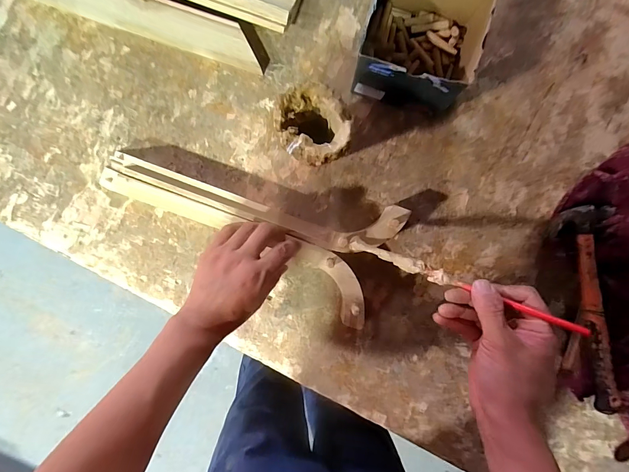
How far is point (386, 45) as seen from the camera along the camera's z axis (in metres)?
0.47

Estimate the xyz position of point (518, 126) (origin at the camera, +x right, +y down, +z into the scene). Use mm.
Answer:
(291, -157, 490)

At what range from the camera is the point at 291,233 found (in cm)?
45.0

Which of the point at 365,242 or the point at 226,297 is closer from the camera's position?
the point at 226,297

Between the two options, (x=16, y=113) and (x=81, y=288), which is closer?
(x=16, y=113)

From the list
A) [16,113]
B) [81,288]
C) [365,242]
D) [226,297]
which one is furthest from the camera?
[81,288]

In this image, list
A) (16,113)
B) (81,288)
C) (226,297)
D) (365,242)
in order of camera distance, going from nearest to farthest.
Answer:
1. (226,297)
2. (365,242)
3. (16,113)
4. (81,288)

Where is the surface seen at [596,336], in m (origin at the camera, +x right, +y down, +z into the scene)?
(0.376, 0.134, 0.457)

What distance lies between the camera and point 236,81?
0.49 m

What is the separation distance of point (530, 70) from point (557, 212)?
0.20 m

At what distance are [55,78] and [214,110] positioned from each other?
8.87 inches

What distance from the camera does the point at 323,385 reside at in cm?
50.8

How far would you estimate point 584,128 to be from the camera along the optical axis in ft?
1.61

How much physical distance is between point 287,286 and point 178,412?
98.6 centimetres

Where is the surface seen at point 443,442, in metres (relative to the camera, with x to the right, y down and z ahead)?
(0.192, 0.306, 0.509)

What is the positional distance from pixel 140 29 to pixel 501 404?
0.59m

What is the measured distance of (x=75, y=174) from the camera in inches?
19.29

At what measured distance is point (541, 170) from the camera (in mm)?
497

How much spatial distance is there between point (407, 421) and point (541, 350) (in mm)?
271

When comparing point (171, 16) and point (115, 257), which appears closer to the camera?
point (171, 16)

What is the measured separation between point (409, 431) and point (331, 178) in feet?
1.29

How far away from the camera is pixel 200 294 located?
0.39 metres

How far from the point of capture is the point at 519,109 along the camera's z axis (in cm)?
48.8
